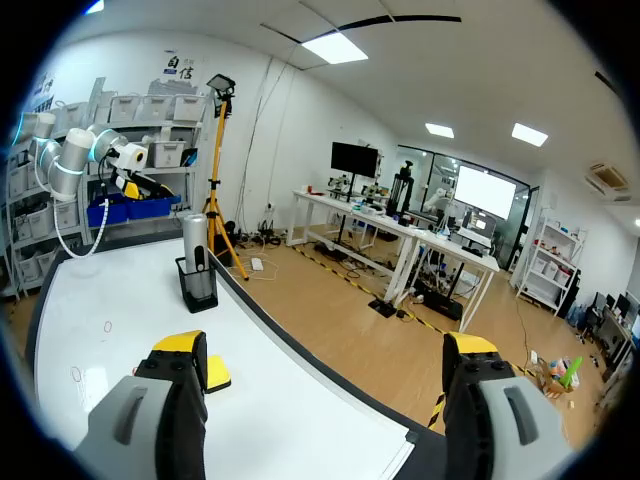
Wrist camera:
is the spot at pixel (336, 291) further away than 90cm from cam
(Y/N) Y
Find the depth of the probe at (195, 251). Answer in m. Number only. 0.343
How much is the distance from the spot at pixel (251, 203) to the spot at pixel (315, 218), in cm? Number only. 144.6
